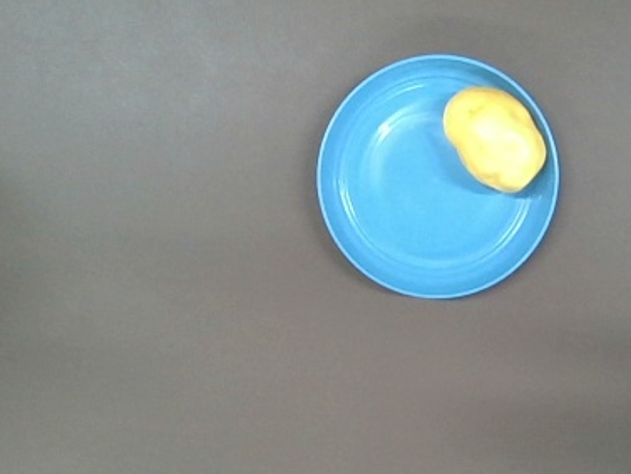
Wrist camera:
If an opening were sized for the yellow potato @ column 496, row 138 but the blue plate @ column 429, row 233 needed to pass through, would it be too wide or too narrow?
too narrow
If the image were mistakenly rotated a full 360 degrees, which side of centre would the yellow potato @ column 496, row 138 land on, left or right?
right
